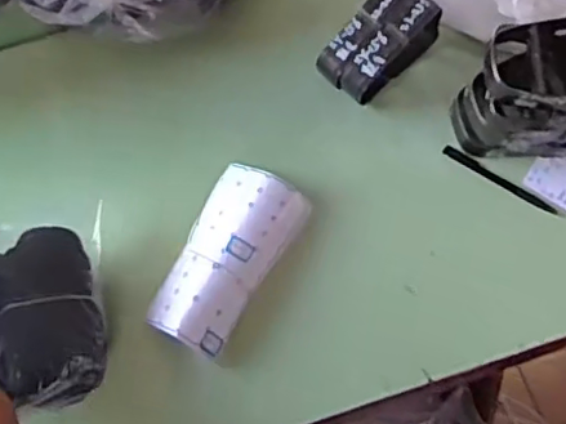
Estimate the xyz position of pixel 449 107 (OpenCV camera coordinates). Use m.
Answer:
(0.189, -0.120, 0.869)

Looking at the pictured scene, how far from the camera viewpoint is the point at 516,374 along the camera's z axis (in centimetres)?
151.7

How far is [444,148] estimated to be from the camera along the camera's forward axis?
2.832 ft

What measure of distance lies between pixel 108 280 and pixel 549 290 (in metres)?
0.471

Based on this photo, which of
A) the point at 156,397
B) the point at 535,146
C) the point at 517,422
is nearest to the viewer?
the point at 156,397

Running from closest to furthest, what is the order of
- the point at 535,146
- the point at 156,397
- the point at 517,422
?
1. the point at 156,397
2. the point at 535,146
3. the point at 517,422

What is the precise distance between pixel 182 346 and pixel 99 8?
365 millimetres

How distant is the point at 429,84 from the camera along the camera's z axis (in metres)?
0.889

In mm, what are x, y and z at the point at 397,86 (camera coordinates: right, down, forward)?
(134, -147, 891)

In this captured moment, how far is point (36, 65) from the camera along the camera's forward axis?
2.992ft

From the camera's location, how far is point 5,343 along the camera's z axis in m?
0.674

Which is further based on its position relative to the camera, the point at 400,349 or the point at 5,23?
the point at 5,23

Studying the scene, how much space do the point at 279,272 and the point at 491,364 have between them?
9.39 inches

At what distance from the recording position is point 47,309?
2.287ft

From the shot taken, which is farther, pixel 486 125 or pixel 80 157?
pixel 80 157

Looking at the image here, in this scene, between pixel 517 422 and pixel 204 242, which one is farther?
pixel 517 422

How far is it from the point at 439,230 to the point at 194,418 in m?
0.328

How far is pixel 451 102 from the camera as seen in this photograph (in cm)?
87.0

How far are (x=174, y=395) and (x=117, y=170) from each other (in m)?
0.278

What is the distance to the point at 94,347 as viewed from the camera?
726 millimetres

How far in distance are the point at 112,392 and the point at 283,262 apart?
0.723 ft

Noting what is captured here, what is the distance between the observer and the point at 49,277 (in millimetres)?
745

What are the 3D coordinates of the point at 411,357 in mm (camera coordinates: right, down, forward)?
(131, 149, 783)
